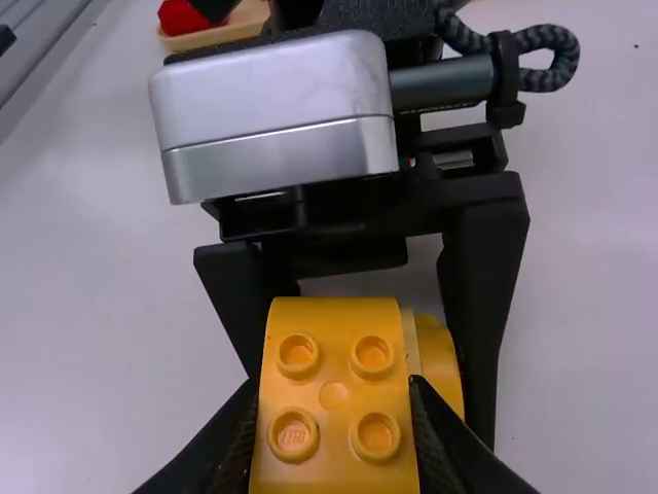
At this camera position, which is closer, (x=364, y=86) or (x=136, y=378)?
(x=364, y=86)

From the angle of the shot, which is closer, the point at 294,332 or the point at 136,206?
the point at 294,332

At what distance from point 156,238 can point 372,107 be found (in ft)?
0.636

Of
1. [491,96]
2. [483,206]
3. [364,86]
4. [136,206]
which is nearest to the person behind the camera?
[364,86]

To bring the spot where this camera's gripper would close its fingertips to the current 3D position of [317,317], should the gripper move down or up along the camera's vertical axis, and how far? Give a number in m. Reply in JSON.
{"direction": "up", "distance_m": 0.019}

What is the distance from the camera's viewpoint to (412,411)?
0.086m

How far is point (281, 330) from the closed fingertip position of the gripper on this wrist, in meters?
0.020

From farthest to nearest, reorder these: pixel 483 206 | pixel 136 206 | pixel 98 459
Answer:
pixel 136 206 → pixel 98 459 → pixel 483 206

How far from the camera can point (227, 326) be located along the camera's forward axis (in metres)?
0.128

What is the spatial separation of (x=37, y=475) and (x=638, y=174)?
306 millimetres

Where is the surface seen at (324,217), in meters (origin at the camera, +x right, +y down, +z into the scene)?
(-0.002, -0.010, 0.123)

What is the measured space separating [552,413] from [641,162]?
15.0 centimetres

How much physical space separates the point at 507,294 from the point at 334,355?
59 mm

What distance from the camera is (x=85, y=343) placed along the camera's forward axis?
19.3 cm

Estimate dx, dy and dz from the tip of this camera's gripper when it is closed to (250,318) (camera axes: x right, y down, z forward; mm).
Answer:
(-26, -14, 32)

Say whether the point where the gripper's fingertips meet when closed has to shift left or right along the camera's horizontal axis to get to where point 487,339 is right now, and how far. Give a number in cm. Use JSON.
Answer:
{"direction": "right", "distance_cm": 4.6}

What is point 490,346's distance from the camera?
12.0 cm

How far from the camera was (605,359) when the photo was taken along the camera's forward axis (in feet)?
0.498

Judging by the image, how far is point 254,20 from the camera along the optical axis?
0.368 metres

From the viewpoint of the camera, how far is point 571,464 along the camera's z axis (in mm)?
133

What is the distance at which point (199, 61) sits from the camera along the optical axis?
71 millimetres

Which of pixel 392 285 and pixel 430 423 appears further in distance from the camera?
pixel 392 285

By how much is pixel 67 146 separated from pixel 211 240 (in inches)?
7.10

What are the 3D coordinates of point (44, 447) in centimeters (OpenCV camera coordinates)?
(-11.8, 8.0, 16.4)

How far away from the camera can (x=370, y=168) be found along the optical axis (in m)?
0.075

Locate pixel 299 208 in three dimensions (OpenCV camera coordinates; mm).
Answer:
(-10, -13, 126)
